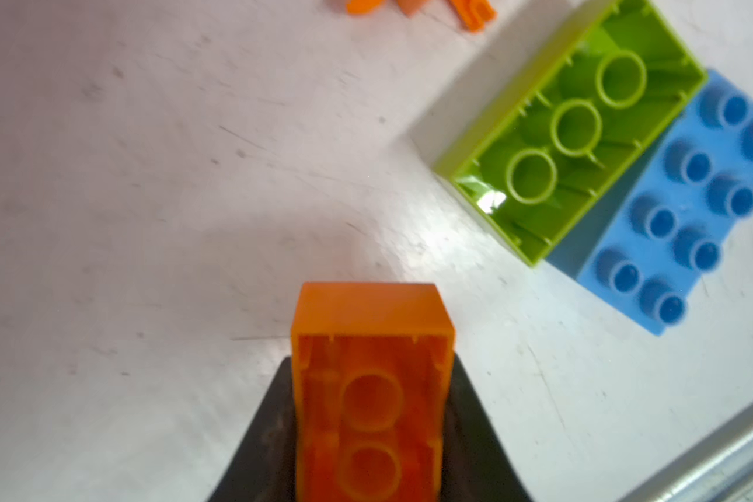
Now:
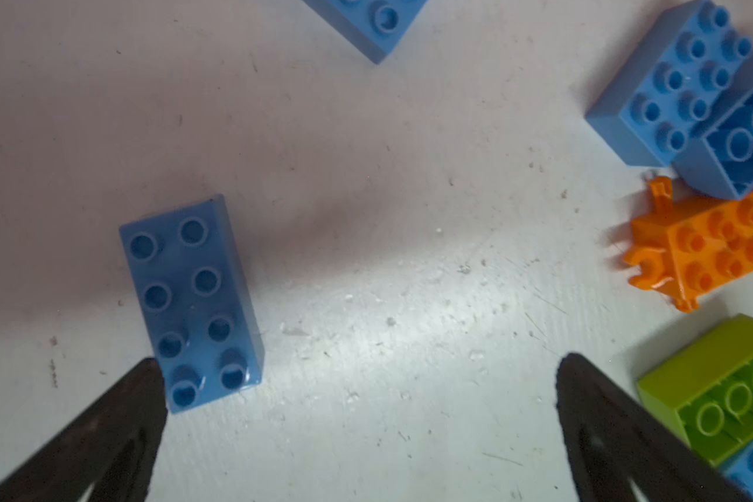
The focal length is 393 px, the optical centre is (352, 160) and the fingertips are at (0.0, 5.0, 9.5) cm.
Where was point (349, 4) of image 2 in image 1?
out of view
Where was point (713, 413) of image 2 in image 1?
[538, 166]
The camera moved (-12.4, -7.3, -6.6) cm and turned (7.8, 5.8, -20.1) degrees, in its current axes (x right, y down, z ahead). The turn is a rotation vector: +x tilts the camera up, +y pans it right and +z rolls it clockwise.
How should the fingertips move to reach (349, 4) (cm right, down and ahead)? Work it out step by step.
In image 1: out of view, so can't triangulate
Estimated depth: about 13.9 cm
Right of the camera: about -0.1 cm
Down from the camera: about -5.2 cm
Offset = (right, down, depth) - fingertips = (-0.1, -5.2, 13.9) - (0.0, 5.0, 9.5) = (-0.1, -10.2, 4.4) cm
Would closing now pinch that exact spot? no
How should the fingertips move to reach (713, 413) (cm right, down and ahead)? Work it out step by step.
In image 1: (538, 166)
Lens distortion: small
With the camera's turn undone = (538, 166) rotated by (-7.8, -5.8, 20.1) degrees = (473, 274)
Shift in x = 473 - 713 = -240 px
Pixels from centre = 473 - 352 = 121 px
Depth = (focal length * move right - pixels from centre * move ahead) / shift = (393 * (-12.4) - 121 * (-6.6)) / (-240) = (-4873.2 - (-798.6)) / (-240) = -4074.6 / (-240) = 17.0 cm
Right of the camera: about 15.7 cm
Down from the camera: about 10.3 cm
Offset = (right, down, depth) - fingertips = (15.7, 10.3, 17.0) - (0.0, 5.0, 9.5) = (15.7, 5.3, 7.5) cm
Would closing now pinch that exact spot? no
